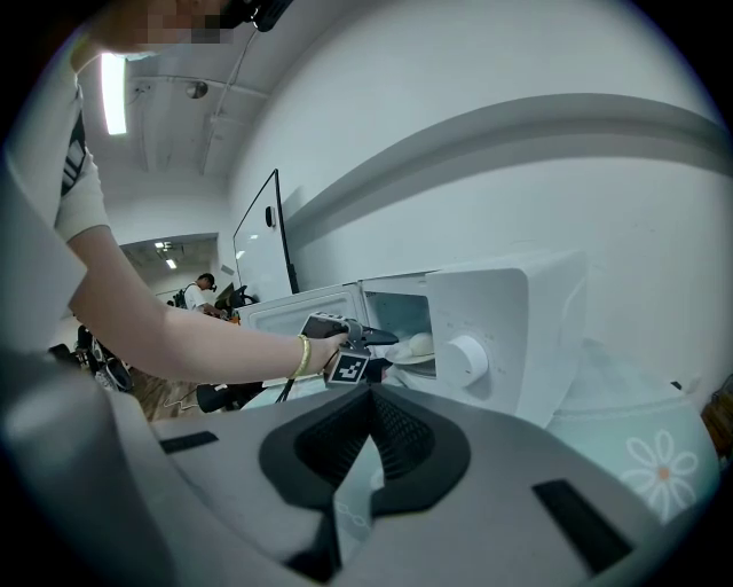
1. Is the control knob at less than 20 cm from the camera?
yes
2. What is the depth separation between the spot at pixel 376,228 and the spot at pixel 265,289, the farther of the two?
31.5 cm
